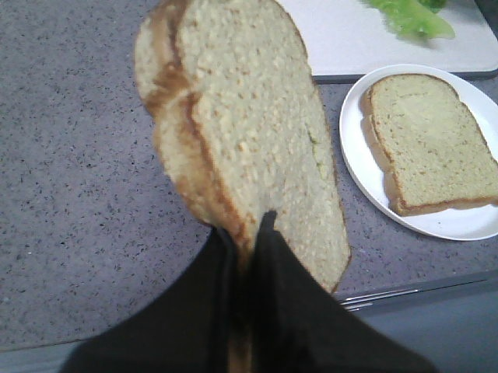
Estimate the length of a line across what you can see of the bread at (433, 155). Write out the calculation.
Real span ≈ 13.6 cm
Endpoints: (405, 74), (451, 207)
Span in the image = √((451 − 405)² + (207 − 74)²) = 141 px
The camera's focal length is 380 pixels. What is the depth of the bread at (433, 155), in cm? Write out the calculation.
Distance = focal length × real span ÷ span in the image = 380 × 13.6 ÷ 141 = 36.7 cm
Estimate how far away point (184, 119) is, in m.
0.103
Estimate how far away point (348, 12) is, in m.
0.435
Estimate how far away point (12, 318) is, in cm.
25.1
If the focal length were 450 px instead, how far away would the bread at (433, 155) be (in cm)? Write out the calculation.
Distance = focal length × real span ÷ span in the image = 450 × 13.6 ÷ 141 = 43.4 cm
